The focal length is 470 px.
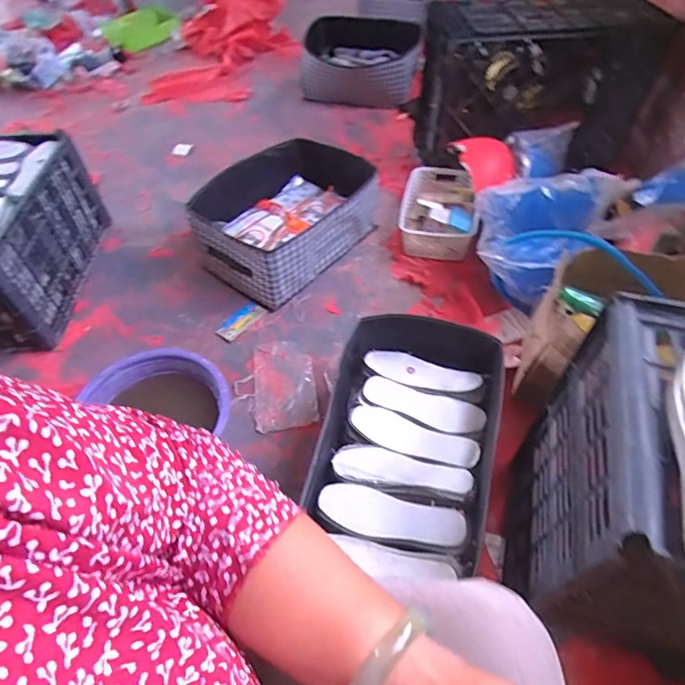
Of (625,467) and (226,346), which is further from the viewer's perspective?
(226,346)

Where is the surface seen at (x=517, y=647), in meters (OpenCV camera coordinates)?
(0.121, 0.211, 0.324)

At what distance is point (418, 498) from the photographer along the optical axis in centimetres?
73.7

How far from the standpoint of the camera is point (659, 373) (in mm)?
458

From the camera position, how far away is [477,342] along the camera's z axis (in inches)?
34.72

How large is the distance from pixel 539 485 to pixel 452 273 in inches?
25.06

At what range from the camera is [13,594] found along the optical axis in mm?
161

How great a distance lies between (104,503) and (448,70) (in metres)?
1.28

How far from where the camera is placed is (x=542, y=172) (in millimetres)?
1192

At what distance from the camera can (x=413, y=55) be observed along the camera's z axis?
5.214ft

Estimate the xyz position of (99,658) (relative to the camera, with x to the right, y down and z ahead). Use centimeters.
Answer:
(-9.7, 12.6, 18.6)

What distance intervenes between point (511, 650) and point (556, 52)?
1.77m

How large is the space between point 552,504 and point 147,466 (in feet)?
1.75

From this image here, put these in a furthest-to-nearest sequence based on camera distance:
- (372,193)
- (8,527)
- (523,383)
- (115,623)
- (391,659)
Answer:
(372,193) → (523,383) → (391,659) → (115,623) → (8,527)

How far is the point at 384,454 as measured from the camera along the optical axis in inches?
31.17

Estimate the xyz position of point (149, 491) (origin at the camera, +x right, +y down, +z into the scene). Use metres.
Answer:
(-0.103, 0.080, 0.251)

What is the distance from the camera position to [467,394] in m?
0.87

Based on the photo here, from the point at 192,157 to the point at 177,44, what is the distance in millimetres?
825

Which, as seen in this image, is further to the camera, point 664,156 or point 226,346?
point 664,156

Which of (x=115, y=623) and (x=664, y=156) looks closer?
(x=115, y=623)

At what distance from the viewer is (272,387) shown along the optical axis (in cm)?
101.1

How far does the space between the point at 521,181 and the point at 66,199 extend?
1.17 m

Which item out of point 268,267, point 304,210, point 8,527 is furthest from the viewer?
point 304,210
